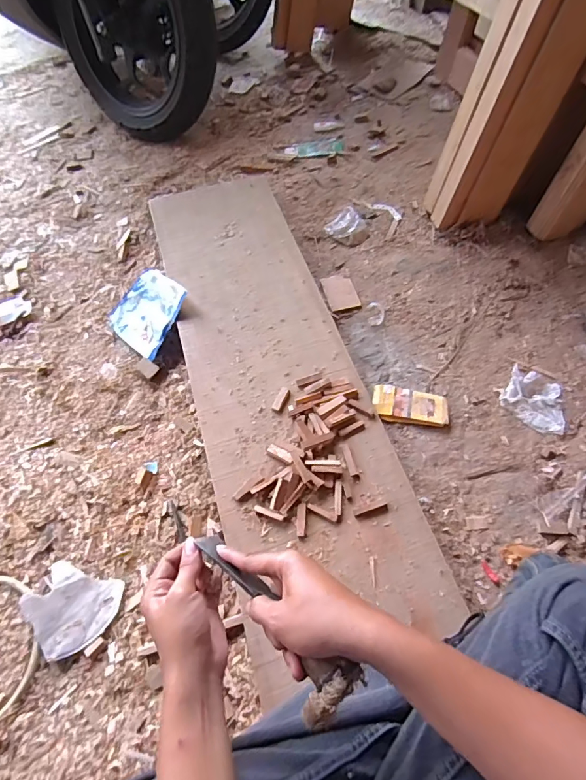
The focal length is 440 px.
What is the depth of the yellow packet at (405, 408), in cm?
75.4
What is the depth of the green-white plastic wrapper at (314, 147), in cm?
118.7
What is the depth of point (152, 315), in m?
0.878
